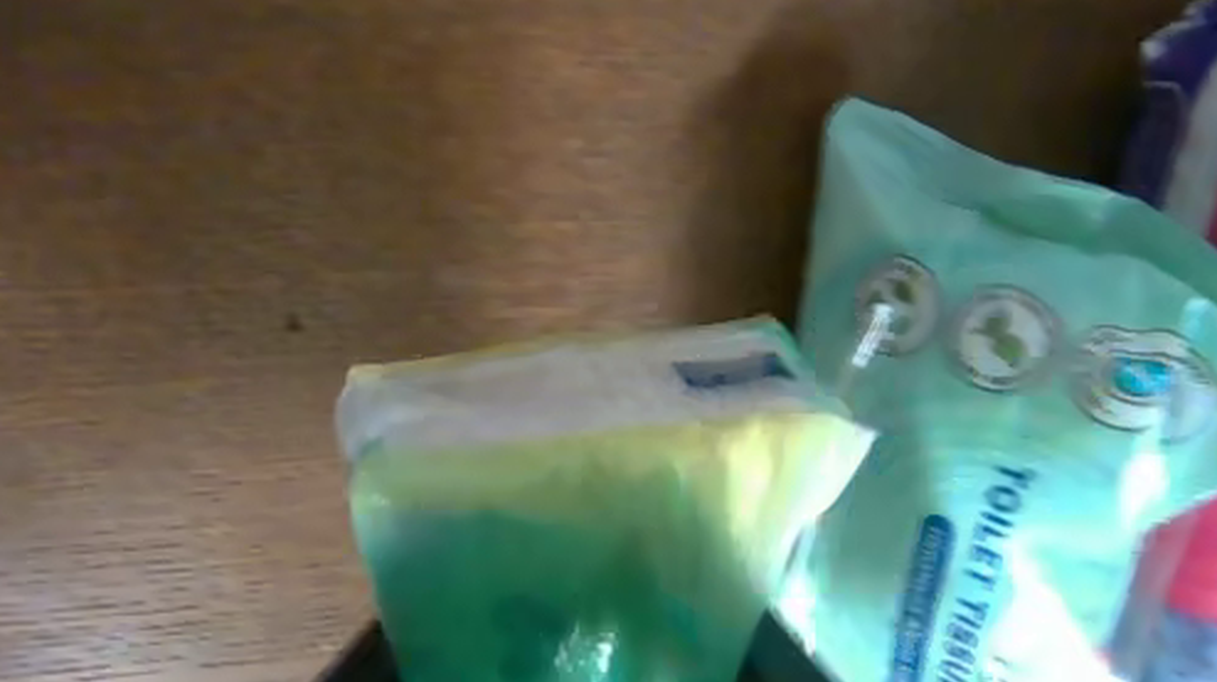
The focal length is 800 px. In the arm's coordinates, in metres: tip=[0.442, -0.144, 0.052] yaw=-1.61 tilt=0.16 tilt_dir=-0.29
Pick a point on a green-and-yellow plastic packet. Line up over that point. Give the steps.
Green-and-yellow plastic packet: pixel (580, 528)
Spot straight below the gripper: (573, 611)
Offset right in the picture ≈ 0.000 m
Offset up in the picture ≈ 0.025 m
Picture right, in the arm's axes = (cos(yaw), sin(yaw)) = (cos(-1.61), sin(-1.61)) = (-0.039, -0.999)
Picture up, in the arm's axes = (-sin(yaw), cos(yaw)) = (0.999, -0.039)
Move = offset right × picture right + offset up × picture up = 0.000 × (-0.039, -0.999) + 0.025 × (0.999, -0.039) = (0.025, -0.001) m
New position = tip + move = (0.442, -0.144) + (0.025, -0.001) = (0.467, -0.145) m
Length of the move = √(0.025² + (-0.001)²) = 0.025 m
Lined up before the move (within 0.02 m)? 0.025 ≥ 0.02, so no
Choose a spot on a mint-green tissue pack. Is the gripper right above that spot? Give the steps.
Mint-green tissue pack: pixel (1023, 498)
Spot straight below the gripper: (573, 611)
Offset right in the picture ≈ 0.060 m
Offset up in the picture ≈ 0.008 m
Picture right, in the arm's axes = (cos(yaw), sin(yaw)) = (cos(-1.61), sin(-1.61)) = (-0.039, -0.999)
Picture up, in the arm's axes = (-sin(yaw), cos(yaw)) = (0.999, -0.039)
Move = offset right × picture right + offset up × picture up = 0.060 × (-0.039, -0.999) + 0.008 × (0.999, -0.039) = (0.006, -0.060) m
New position = tip + move = (0.442, -0.144) + (0.006, -0.060) = (0.448, -0.204) m
Length of the move = √(0.006² + (-0.060)²) = 0.060 m
Lined up (within 0.02 m)? 0.060 ≥ 0.02, so no
